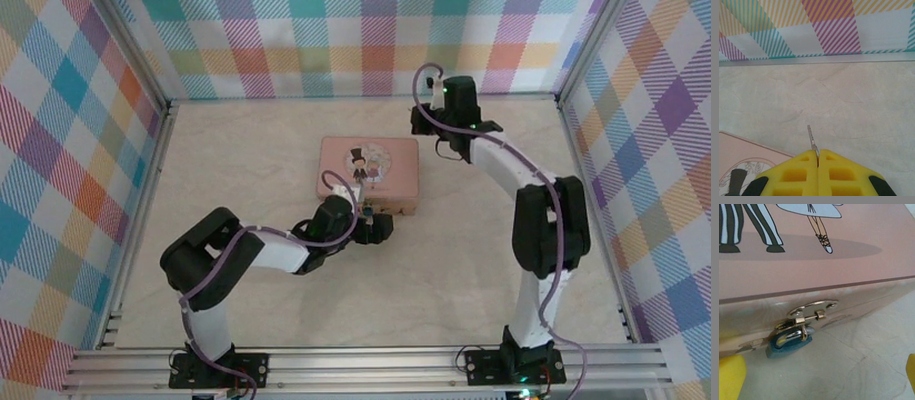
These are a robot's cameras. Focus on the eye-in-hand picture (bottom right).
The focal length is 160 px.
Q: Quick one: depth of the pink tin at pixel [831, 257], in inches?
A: 2.6 inches
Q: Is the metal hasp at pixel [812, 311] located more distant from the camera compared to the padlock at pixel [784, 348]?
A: no
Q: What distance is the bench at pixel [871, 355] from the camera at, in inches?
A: 6.2 inches
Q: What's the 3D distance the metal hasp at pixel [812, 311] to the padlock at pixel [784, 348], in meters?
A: 0.034 meters
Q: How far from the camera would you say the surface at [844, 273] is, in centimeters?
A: 6.6 centimeters
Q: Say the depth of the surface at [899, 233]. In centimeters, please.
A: 10.6 centimeters
